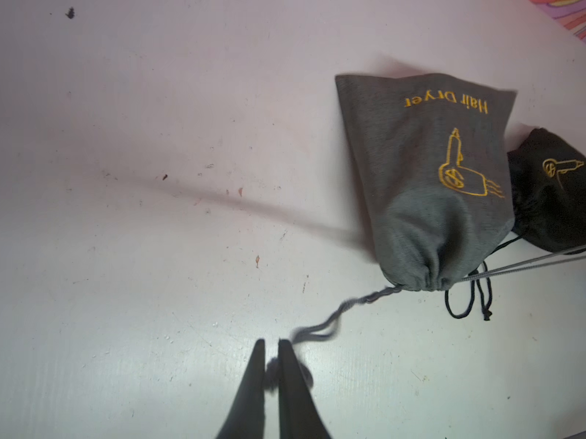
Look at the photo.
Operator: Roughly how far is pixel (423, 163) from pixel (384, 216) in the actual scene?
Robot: 6.1 cm or so.
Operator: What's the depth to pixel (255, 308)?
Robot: Pixel (255, 308) sits about 22.8 cm away.
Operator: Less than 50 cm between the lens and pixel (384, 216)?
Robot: Yes.
